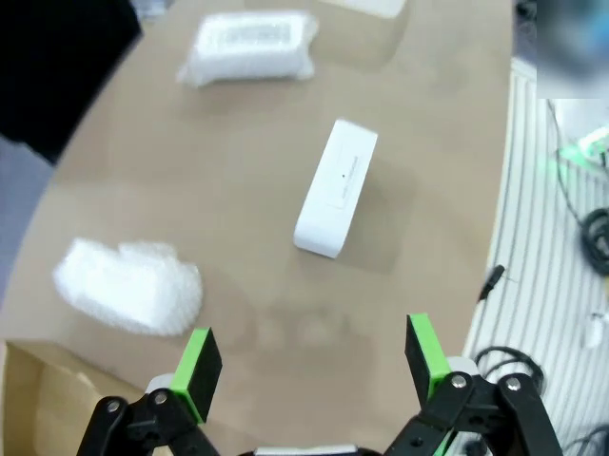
Roughly how far is the spot at x=148, y=84 from the spot at x=458, y=326 in the actual scene?
(A) 0.527 metres (B) 1.117 metres (C) 0.248 metres
Answer: (A) 0.527 metres
Which is nearer in depth, the spot at x=320, y=224 or the spot at x=62, y=218?
(A) the spot at x=62, y=218 (B) the spot at x=320, y=224
Answer: (B) the spot at x=320, y=224
For the spot at x=207, y=427 and the spot at x=211, y=199, which is farther from the camera?
(A) the spot at x=207, y=427 (B) the spot at x=211, y=199
Answer: (B) the spot at x=211, y=199
Depth of the spot at x=148, y=84 from the viewer?
(A) 0.752 metres (B) 0.257 metres (C) 0.440 metres
Answer: (C) 0.440 metres
Give the depth of the spot at x=458, y=326 relative to the camera.
(A) 0.361 metres (B) 0.591 metres (C) 0.220 metres (D) 0.967 metres
Answer: (A) 0.361 metres
Depth to the spot at x=164, y=290, please.
(A) 0.539 metres (B) 0.993 metres (C) 0.293 metres (D) 0.159 metres
Answer: (C) 0.293 metres
Estimate the true distance between the spot at x=164, y=290 and the spot at x=207, y=427.
(A) 0.084 metres (B) 0.168 metres (C) 0.042 metres
Answer: (B) 0.168 metres
